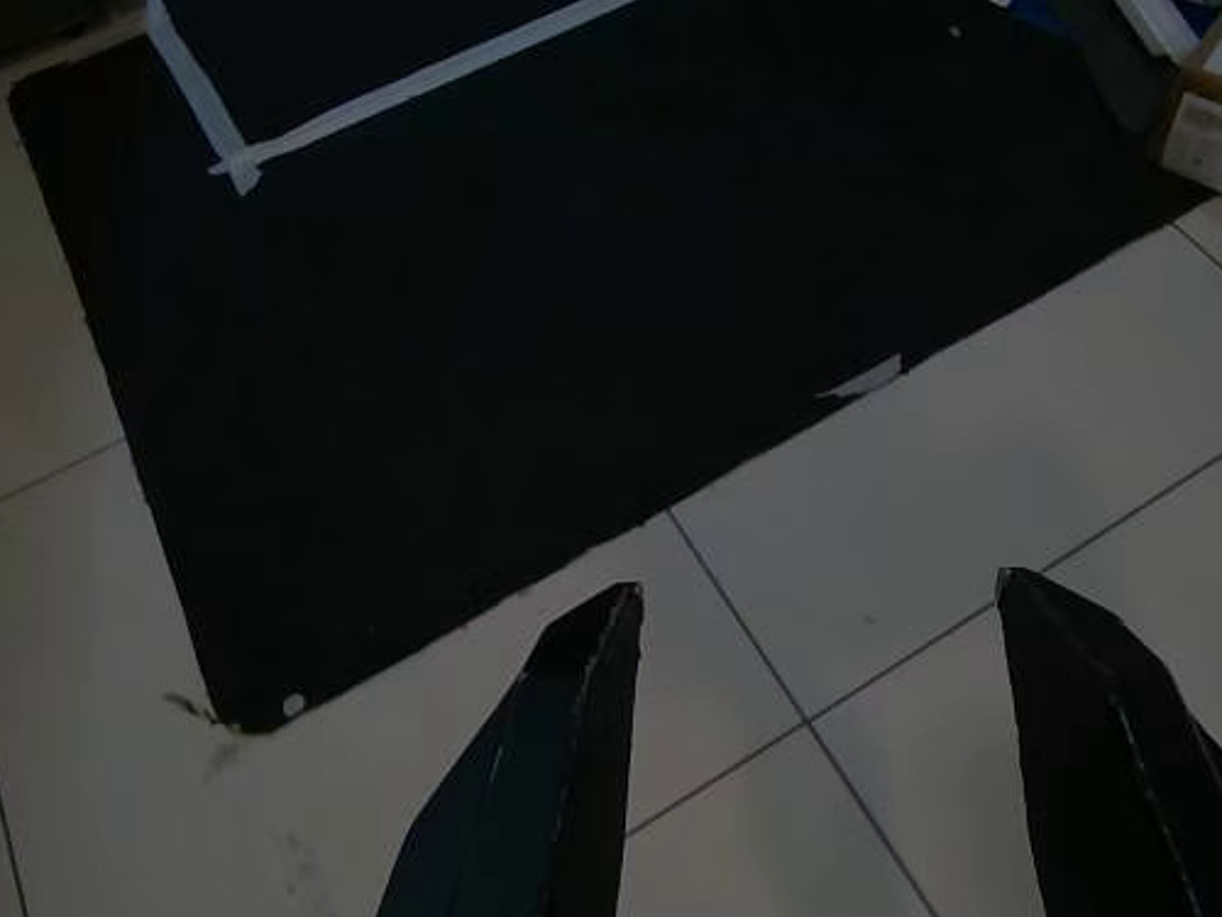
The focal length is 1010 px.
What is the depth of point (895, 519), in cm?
82.8
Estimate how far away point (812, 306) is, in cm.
93.5
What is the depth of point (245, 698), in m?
0.793
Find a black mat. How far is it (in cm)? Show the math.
Position in the image: (516, 294)
Edges: (117, 412), (1087, 82)
Size in pixels = √((1087 − 117)² + (412 − 82)²) = 1025 px
True size ≈ 100.9 cm
Depth = focal length × true size / size in pixels = 1010 × 100.9 / 1025 = 99.4 cm
